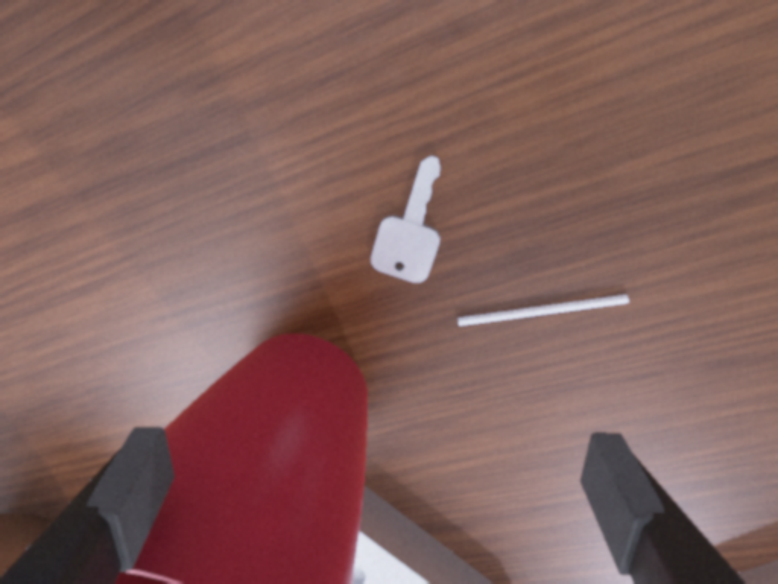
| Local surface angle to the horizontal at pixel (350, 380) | 80° |
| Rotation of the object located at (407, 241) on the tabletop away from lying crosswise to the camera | 74° |
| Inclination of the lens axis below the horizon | 62° |
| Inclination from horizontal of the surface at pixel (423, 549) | 90° |
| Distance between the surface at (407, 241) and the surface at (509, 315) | 4.9 cm |
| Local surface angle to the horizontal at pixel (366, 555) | 0° |
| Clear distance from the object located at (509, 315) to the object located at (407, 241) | 2.1 cm |
